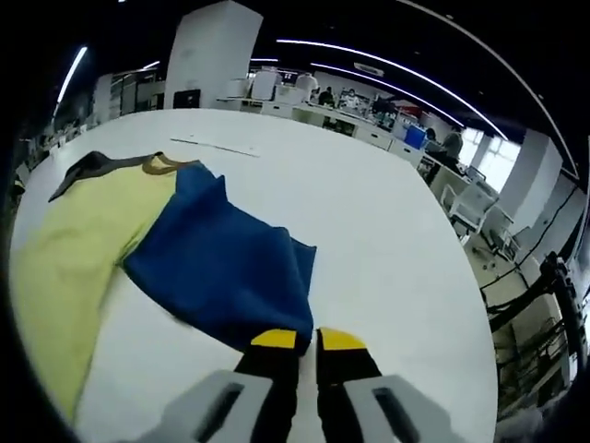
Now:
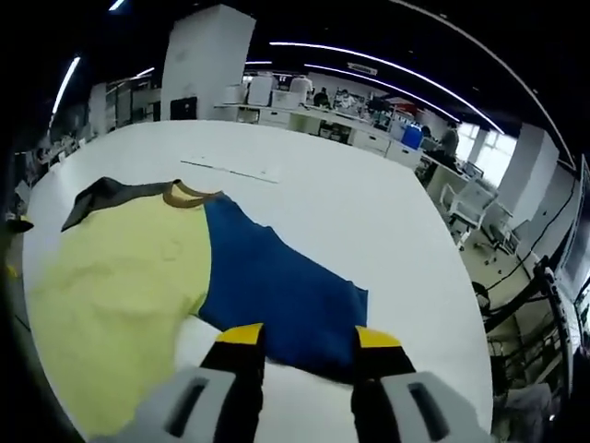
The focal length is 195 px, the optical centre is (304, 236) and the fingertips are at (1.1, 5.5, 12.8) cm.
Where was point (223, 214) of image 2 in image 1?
[193, 179]
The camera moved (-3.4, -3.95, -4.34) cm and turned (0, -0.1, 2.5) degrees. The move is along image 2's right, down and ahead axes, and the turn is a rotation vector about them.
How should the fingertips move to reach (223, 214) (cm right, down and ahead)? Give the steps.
Match in image 1: (193, 179)
Lens distortion: too large to triangulate
Estimated depth ~ 27.9 cm
Right of the camera ~ -12.4 cm
Down from the camera ~ -3.3 cm
From the fingertips = (right, down, depth) - fingertips = (-12.4, -3.3, 27.9) - (1.1, 5.5, 12.8) = (-13.5, -8.8, 15.1) cm
Between the fingers? no
